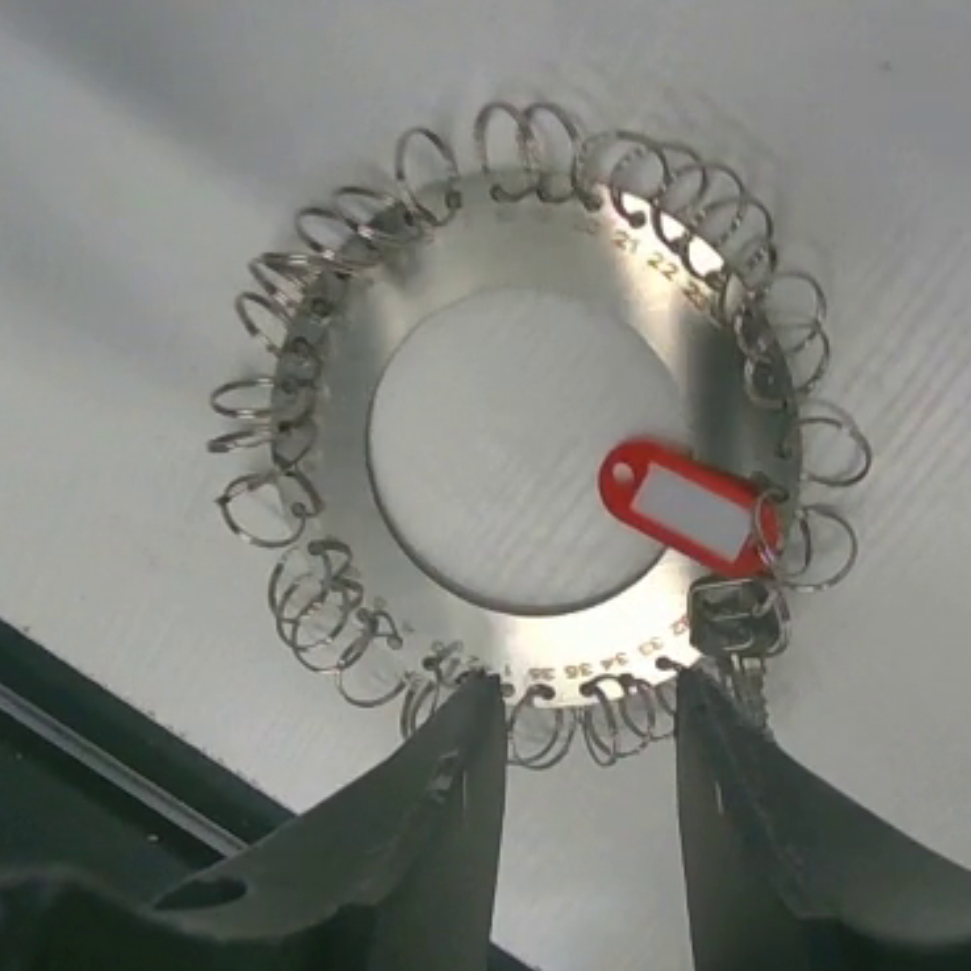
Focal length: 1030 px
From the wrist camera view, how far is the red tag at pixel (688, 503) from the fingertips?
11.8 centimetres
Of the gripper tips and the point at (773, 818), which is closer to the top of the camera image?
the gripper tips
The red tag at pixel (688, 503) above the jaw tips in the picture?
yes
